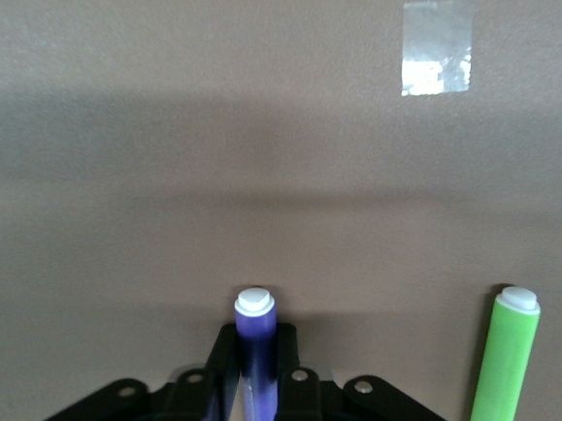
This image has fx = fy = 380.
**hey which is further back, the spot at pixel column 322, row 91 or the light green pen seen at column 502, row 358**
the light green pen seen at column 502, row 358

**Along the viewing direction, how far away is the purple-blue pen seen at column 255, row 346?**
about 14.5 cm

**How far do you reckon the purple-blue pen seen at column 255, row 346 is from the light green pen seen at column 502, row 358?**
about 10.0 cm

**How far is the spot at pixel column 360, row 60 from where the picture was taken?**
about 12.8 cm

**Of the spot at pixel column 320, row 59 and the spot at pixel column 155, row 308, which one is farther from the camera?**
the spot at pixel column 155, row 308

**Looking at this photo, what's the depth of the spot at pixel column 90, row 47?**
about 12.6 cm

